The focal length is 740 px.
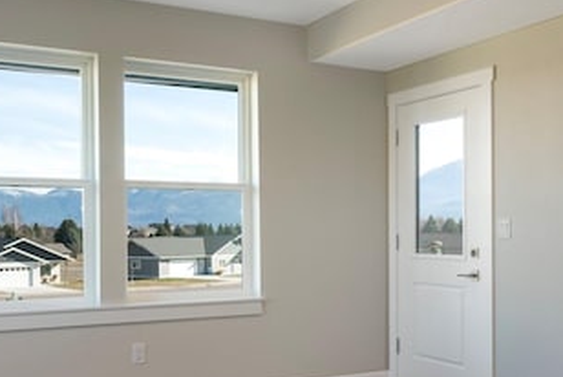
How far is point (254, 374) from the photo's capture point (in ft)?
16.2

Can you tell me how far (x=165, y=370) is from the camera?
4.71 meters

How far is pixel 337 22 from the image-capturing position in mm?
4905

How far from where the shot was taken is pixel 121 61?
4.72m

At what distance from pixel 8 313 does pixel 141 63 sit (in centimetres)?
172

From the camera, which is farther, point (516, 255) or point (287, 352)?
point (287, 352)

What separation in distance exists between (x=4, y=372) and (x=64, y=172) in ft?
3.97

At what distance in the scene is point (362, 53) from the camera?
497 centimetres

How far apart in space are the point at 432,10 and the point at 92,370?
2.87 metres

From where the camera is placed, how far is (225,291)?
5.08 meters

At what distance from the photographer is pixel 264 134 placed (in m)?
5.11

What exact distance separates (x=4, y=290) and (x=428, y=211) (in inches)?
107

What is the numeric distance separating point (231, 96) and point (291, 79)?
43 centimetres

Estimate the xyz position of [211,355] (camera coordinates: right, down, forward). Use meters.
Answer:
(-0.45, 1.09, 4.84)

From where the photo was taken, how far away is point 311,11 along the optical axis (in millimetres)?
4946

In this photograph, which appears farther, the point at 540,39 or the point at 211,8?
the point at 211,8

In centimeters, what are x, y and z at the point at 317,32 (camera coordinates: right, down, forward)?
(25, -107, 514)

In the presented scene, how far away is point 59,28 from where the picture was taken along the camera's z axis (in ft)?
15.0

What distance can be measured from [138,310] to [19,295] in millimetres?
683

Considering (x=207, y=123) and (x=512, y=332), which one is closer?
(x=512, y=332)

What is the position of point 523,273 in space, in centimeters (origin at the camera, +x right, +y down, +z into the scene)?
(142, 49, 420)
